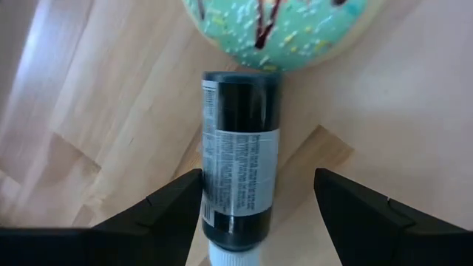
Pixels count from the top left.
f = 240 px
Of the white label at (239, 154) and the green-frosted donut, the object located farther from the end-effector's fingertips is the green-frosted donut.
Along the image's vertical axis, the bottle is displaced from the white label in this direction: up.
